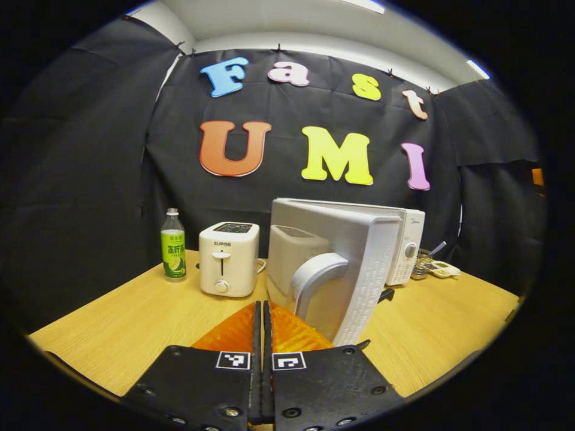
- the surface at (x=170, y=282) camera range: 37.6 cm
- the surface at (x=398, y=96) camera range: 82.9 cm
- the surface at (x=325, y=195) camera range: 80.4 cm
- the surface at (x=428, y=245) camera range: 86.1 cm
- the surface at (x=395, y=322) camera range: 29.2 cm
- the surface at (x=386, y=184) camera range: 82.6 cm
